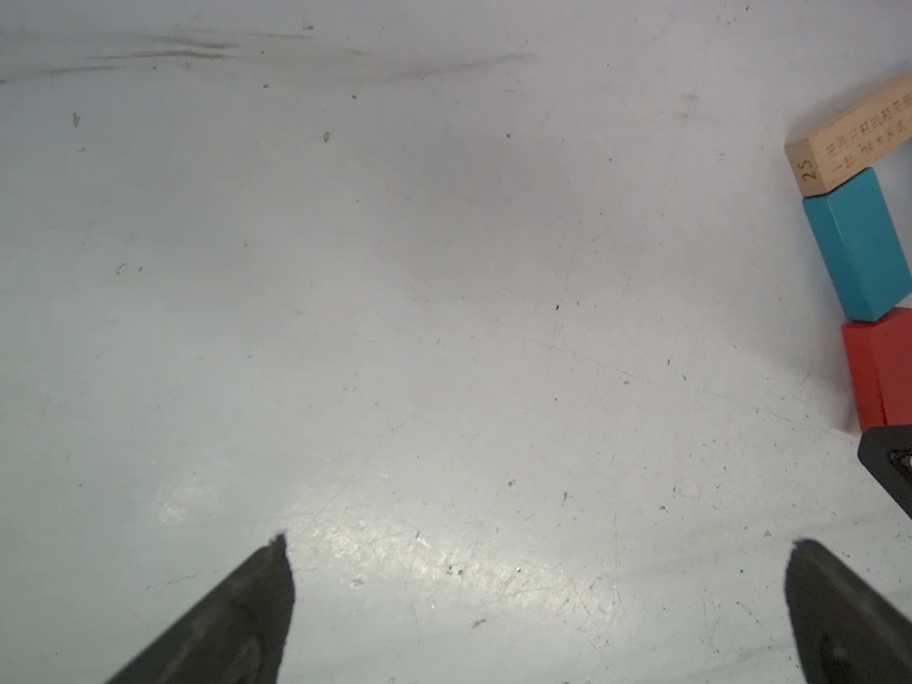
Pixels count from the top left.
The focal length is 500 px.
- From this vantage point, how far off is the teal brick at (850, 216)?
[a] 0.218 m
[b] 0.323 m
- [a]
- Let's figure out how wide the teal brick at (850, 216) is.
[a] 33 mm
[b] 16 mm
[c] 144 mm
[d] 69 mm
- [a]
